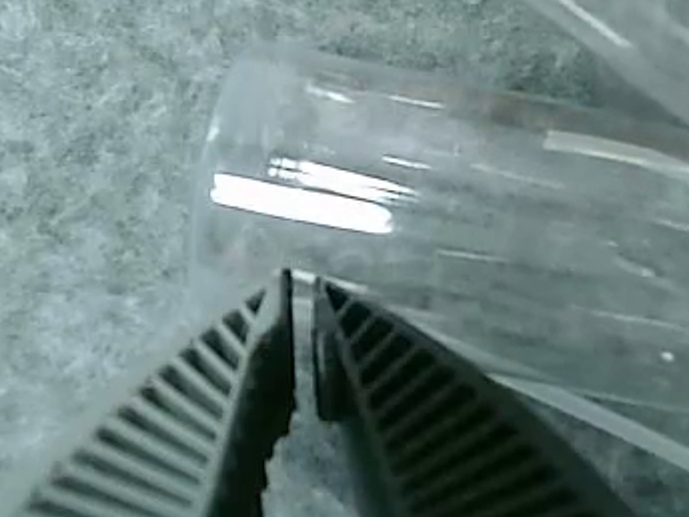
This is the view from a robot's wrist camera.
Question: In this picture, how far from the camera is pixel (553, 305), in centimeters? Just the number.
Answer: 13.9

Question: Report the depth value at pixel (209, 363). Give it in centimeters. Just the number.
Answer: 11.1

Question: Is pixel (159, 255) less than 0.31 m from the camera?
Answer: yes

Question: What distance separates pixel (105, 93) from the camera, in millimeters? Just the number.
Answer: 163

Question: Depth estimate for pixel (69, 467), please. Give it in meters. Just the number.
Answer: 0.096

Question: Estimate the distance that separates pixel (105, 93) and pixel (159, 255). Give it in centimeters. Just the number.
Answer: 3.1

